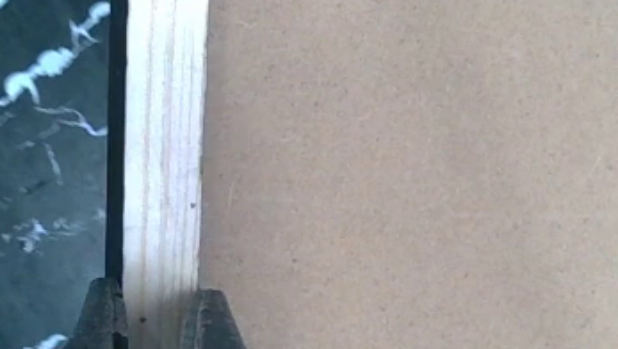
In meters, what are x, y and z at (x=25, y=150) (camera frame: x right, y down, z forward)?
(-0.107, -0.009, 0.282)

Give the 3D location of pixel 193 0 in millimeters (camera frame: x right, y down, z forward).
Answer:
(-20, -30, 132)

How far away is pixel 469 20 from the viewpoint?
173 millimetres

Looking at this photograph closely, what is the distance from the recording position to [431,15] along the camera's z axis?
6.74 inches

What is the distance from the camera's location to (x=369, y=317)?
175 millimetres

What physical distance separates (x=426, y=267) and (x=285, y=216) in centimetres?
3.4

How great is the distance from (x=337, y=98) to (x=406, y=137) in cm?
1.8

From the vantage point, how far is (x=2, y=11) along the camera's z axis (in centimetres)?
27.7

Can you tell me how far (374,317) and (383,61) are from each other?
57 mm

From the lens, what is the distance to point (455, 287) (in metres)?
0.179

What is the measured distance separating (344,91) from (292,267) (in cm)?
4.0

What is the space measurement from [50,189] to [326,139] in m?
0.154

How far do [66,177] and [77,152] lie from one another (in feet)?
0.034

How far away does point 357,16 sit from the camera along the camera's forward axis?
0.168 meters

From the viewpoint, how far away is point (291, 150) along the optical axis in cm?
16.8

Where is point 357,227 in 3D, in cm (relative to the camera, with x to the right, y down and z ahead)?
(1.0, 1.2, 17.2)

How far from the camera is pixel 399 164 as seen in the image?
173 mm

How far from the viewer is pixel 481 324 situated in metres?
0.182
